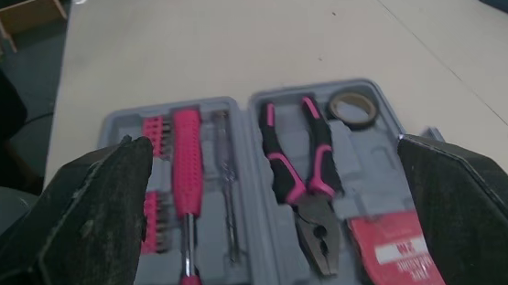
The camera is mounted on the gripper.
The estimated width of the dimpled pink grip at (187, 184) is 2 centimetres.
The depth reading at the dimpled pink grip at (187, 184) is 26 centimetres.
